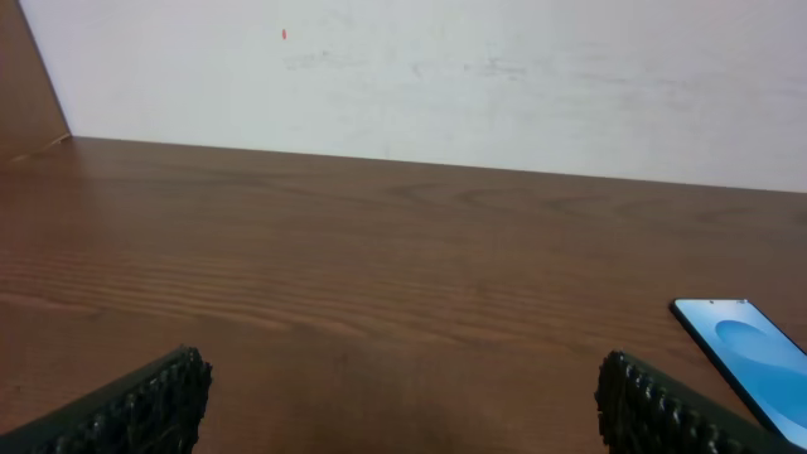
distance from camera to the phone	31 centimetres
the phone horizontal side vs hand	Right
